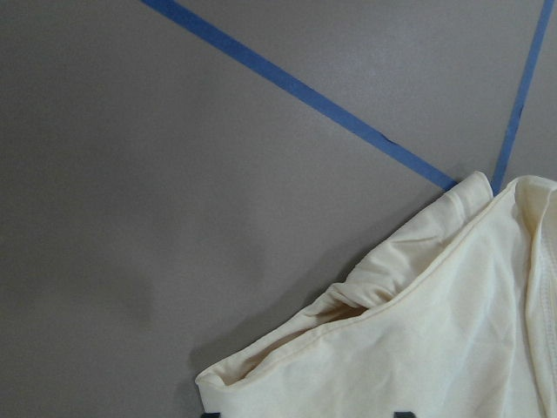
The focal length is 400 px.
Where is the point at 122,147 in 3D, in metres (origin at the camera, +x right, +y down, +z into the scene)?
(-0.076, -0.031, 0.197)

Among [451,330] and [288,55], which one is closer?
[288,55]

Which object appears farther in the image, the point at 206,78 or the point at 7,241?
the point at 206,78

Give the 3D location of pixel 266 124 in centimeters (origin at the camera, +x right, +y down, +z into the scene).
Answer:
(-0.7, -4.9, 22.6)

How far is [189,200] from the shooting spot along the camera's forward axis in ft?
0.685

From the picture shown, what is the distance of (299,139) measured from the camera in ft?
0.764

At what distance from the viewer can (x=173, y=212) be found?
20.6 centimetres

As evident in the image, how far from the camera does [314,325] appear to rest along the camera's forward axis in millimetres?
226

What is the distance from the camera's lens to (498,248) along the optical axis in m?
0.274

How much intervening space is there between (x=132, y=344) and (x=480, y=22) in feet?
1.017

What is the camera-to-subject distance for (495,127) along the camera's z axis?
29.1 cm

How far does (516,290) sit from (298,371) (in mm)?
175

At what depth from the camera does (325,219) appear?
23.7 cm

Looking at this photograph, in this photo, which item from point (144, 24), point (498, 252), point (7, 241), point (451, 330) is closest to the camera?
point (7, 241)

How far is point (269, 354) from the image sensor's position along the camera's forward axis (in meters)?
0.211

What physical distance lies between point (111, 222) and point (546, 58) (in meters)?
0.340

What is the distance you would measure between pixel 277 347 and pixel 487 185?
179 millimetres

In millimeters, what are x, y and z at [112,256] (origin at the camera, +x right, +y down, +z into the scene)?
(-80, 22, 194)

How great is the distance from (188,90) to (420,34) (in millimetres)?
162

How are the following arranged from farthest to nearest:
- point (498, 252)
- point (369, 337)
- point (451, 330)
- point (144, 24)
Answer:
1. point (498, 252)
2. point (451, 330)
3. point (369, 337)
4. point (144, 24)

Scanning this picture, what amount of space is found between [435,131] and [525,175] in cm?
8.9

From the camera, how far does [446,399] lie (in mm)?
256

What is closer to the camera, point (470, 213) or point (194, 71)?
point (194, 71)
